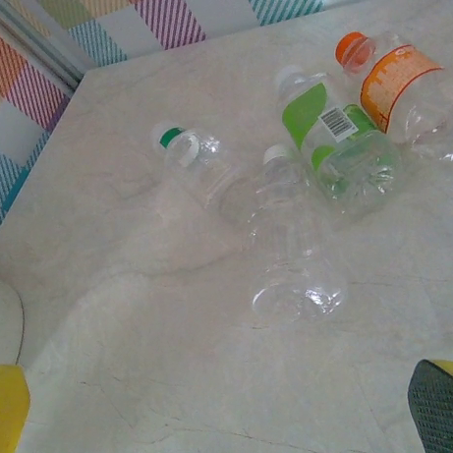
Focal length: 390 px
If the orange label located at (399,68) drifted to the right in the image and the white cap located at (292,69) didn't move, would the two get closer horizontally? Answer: No.
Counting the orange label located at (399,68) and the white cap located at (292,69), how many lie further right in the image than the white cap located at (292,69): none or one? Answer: One.
